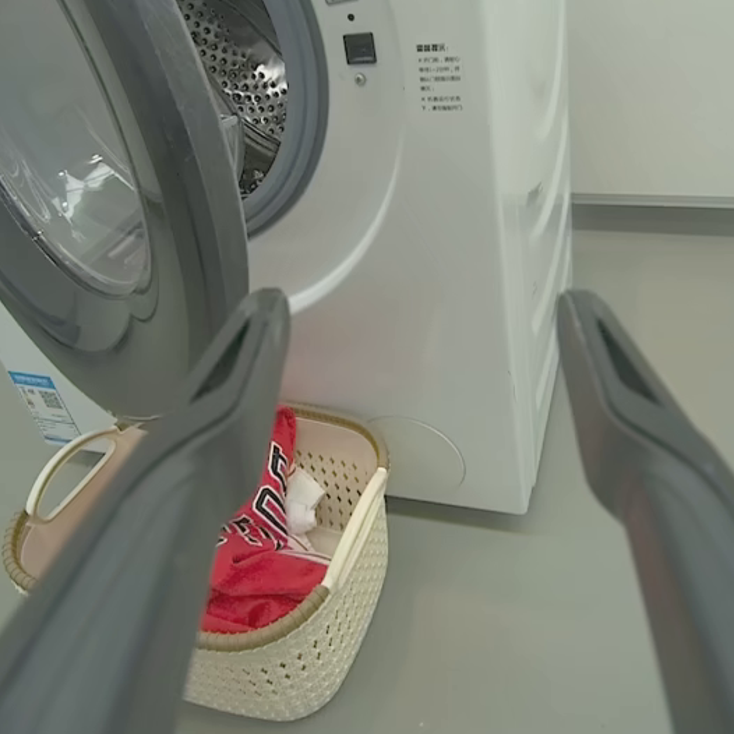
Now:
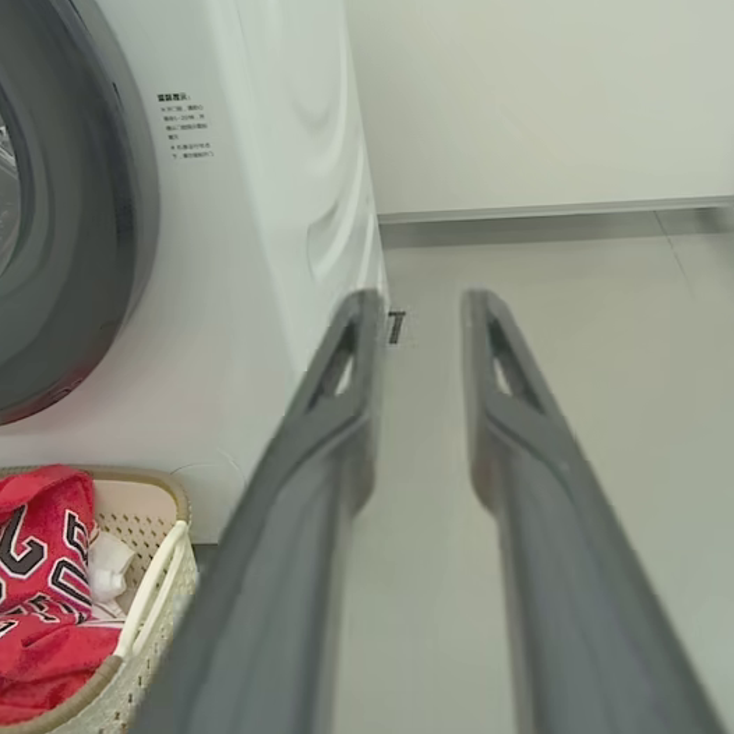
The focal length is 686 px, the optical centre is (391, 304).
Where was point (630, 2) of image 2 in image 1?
out of view
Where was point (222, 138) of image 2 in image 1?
[474, 93]
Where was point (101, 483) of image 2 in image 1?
[302, 421]
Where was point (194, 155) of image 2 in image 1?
[443, 108]
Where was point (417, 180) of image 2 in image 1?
[617, 160]
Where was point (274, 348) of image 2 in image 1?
[488, 310]
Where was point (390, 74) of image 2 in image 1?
[598, 48]
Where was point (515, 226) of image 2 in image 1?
[709, 218]
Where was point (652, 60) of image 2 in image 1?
out of view
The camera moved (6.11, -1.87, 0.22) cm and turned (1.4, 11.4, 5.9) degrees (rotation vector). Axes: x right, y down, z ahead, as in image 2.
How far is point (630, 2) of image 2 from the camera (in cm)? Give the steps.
Same point in image 1: out of view, so can't triangulate
Estimated depth ≈ 89.0 cm
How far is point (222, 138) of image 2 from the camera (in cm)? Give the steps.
Same point in image 1: (474, 93)
Lens distortion: small
With the camera's turn undone = (474, 93) rotated by (-1.4, -11.4, -5.9) degrees = (316, 111)
Disparity in x = 316 - 222 = 94 px
Pixels from centre = 316 - 391 = -75 px
Depth = (focal length * move right - pixels from centre * move ahead) / disparity = (686 * 6.11 - (-75) * 0.22) / 94 = (4191.46 - (-16.5)) / 94 = 4207.96 / 94 = 44.8 cm
